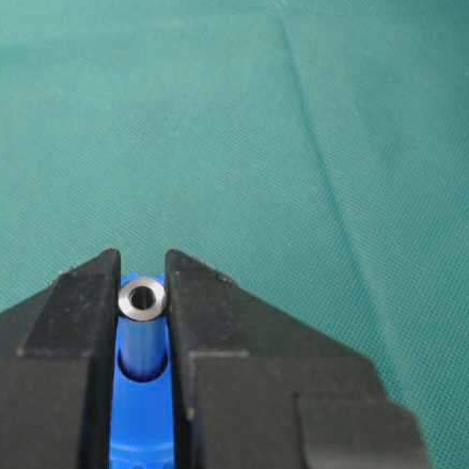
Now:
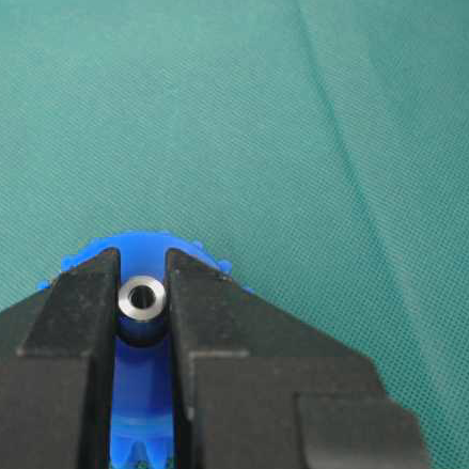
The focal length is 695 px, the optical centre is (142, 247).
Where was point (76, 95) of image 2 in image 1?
[86, 136]
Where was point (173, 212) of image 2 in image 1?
[174, 245]
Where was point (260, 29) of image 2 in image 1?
[256, 76]
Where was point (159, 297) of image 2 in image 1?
moved
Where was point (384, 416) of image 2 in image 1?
on the gripper
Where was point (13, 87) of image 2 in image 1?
[29, 127]
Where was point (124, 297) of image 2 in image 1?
moved
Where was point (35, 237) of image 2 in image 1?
[48, 267]
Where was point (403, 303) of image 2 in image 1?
[381, 333]
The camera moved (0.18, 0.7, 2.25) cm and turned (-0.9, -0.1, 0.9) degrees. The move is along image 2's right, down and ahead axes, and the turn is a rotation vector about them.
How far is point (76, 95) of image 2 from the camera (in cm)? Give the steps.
Match in image 1: (86, 136)
Lens distortion: small
With the camera's turn undone = (86, 136) rotated by (0.9, 0.1, -0.9) degrees = (85, 126)
Parallax in y = 126 − 95 = 31 px
Pixels from centre = 126 − 247 = -121 px
Depth = (focal length × move down − pixels from centre × move ahead) / parallax = (695 × 0.7 − (-121) × 2.25) / 31 = (486.5 − (-272.25)) / 31 = 758.75 / 31 = 24.5 cm
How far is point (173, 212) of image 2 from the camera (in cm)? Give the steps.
Match in image 1: (174, 245)
Lens distortion: small
With the camera's turn undone = (174, 245) rotated by (0.9, 0.1, -0.9) degrees = (175, 234)
Parallax in y = 234 − 212 = 22 px
Pixels from centre = 234 − 247 = -13 px
Depth = (focal length × move down − pixels from centre × move ahead) / parallax = (695 × 0.7 − (-13) × 2.25) / 22 = (486.5 − (-29.25)) / 22 = 515.75 / 22 = 23.4 cm
